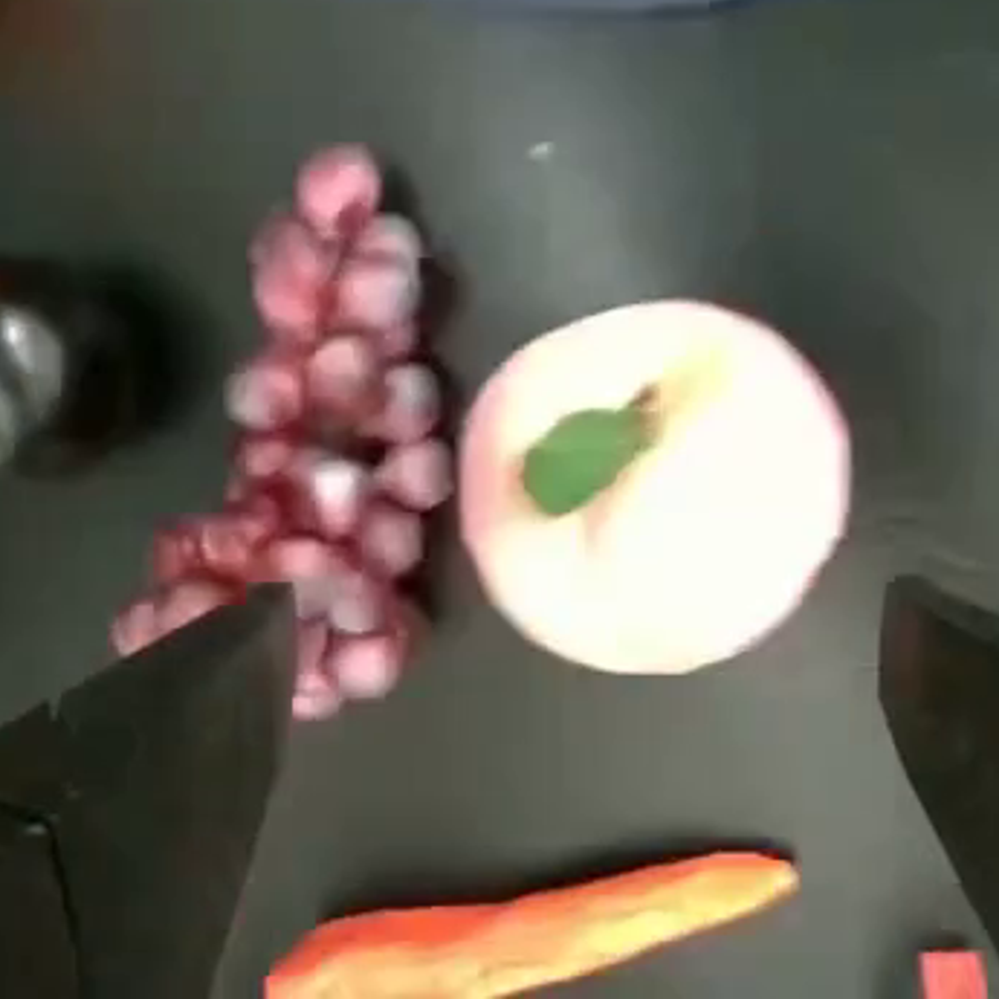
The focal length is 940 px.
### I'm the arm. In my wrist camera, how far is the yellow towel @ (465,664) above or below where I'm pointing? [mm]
This photo doesn't show any yellow towel.

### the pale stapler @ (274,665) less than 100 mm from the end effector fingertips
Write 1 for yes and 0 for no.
I can't tell, because I don't see any pale stapler.

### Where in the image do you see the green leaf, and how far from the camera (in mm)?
(583,461), 156 mm

